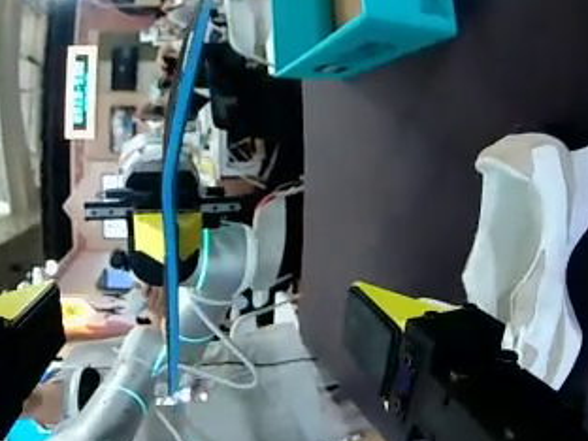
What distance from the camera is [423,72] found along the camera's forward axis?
51.8cm

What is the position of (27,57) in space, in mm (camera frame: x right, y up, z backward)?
(-4781, 2855, -5547)

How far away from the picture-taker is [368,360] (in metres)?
0.110

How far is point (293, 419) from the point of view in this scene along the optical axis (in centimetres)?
92.8

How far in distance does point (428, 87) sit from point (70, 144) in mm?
7534

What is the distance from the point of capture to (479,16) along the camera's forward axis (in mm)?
389

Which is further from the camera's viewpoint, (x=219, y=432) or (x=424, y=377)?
(x=219, y=432)

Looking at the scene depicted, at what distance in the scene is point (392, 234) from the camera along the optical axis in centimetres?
63.9

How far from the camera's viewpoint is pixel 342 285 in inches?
32.76

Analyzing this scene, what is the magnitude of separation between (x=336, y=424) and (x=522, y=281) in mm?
848

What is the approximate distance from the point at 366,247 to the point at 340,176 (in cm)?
17.1

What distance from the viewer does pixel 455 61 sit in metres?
0.449

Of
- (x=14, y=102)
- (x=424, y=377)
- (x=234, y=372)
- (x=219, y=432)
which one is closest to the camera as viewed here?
(x=424, y=377)

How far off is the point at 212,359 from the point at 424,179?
0.760m

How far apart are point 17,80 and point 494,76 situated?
7.598m

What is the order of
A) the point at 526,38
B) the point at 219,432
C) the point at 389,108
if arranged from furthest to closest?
the point at 219,432 > the point at 389,108 > the point at 526,38

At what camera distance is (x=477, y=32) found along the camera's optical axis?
1.309ft

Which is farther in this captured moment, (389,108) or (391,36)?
(389,108)

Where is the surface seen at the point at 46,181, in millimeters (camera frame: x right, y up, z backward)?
(-4749, 608, -6583)

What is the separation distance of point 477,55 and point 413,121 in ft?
0.528

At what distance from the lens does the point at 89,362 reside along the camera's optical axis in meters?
0.922

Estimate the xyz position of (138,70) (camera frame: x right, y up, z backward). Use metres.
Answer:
(-2.791, 2.705, -6.439)

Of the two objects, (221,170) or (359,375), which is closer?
(359,375)
